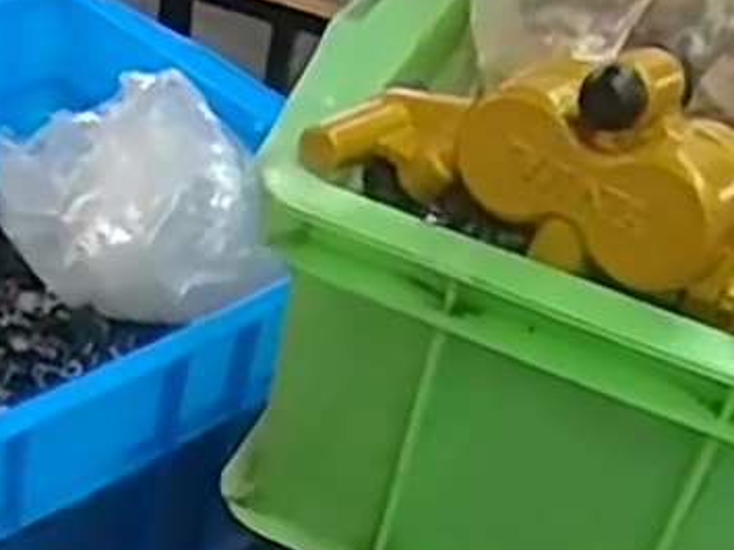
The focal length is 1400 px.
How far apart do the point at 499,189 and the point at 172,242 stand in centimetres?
52.4

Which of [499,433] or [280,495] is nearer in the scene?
[499,433]

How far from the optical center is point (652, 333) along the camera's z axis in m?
0.30

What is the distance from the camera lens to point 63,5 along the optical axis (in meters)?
0.99

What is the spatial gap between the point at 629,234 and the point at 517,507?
0.08 m

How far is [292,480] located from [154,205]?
46.5 centimetres

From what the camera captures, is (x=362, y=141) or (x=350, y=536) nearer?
(x=362, y=141)

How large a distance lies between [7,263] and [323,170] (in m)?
0.60

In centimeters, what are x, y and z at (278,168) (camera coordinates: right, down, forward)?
(-2.0, -2.4, 32.2)

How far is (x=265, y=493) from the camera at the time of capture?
15.09 inches

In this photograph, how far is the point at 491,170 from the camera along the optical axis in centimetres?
31.8

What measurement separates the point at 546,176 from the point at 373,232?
39mm

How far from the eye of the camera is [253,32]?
1.29 metres

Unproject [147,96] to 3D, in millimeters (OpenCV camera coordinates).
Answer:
(-138, -113, 878)

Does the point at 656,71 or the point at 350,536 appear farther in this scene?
the point at 350,536

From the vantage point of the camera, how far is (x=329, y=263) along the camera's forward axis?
327mm

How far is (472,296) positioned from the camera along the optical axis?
32.0 cm

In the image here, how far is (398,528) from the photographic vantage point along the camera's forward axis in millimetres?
362

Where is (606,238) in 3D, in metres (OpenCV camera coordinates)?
(0.050, -0.008, 0.306)

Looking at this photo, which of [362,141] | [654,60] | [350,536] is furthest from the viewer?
[350,536]

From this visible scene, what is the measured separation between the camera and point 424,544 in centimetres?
36.4

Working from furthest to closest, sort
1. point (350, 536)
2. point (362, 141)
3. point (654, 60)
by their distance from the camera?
point (350, 536) → point (362, 141) → point (654, 60)

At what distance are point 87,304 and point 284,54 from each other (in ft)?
1.69
